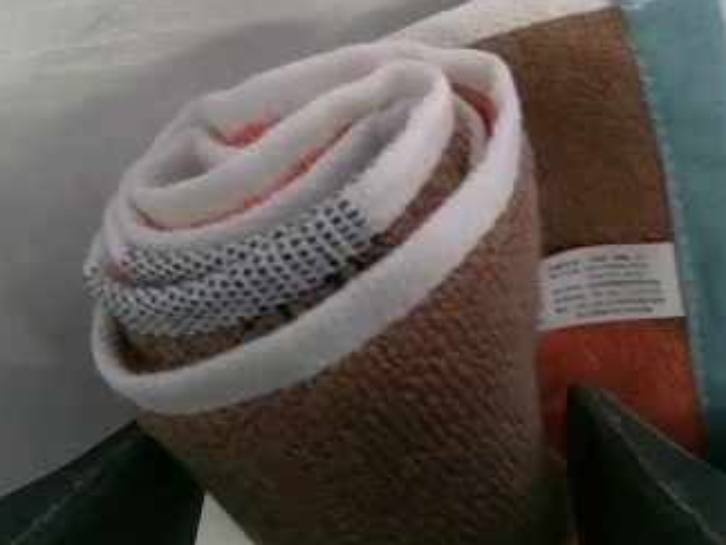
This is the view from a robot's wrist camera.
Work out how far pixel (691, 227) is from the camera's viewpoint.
15.0 cm.
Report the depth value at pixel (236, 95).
12.4 cm.
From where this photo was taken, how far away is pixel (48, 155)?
12.2 cm.
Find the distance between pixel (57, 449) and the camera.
14.6 cm.
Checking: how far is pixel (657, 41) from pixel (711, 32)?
1.0 cm.
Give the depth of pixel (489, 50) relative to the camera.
13.8 cm.
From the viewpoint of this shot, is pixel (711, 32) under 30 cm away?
Yep.
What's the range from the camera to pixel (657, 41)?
13.7 cm.
